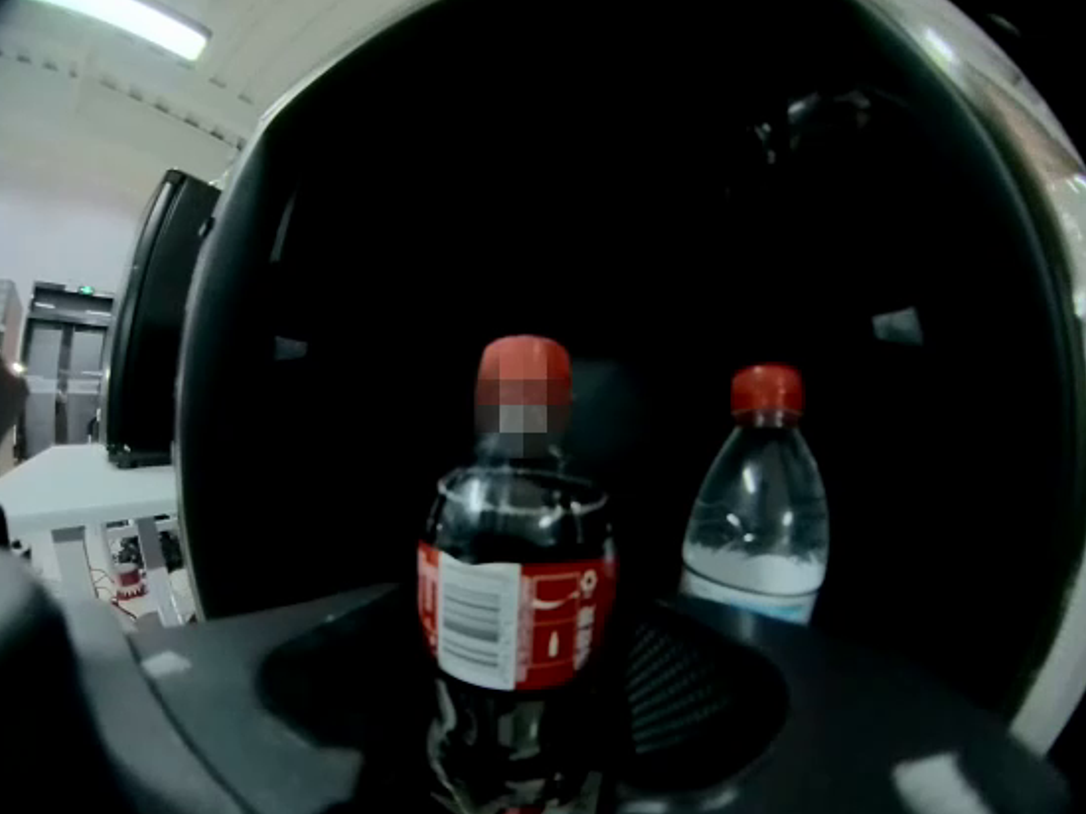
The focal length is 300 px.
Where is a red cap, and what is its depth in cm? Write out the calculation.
Pixel: (520, 370)
Edge pixels: (480, 370), (569, 370)
Size in pixels = 569 - 480 = 89 px
True size ~ 2.7 cm
Distance from the camera = focal length * true size / size in pixels = 300 * 2.7 / 89 = 9.1 cm
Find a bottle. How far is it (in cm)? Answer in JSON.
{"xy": [516, 552], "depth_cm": 6.5}
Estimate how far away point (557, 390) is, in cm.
8.6
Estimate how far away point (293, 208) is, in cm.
13.8
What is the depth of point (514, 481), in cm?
7.5
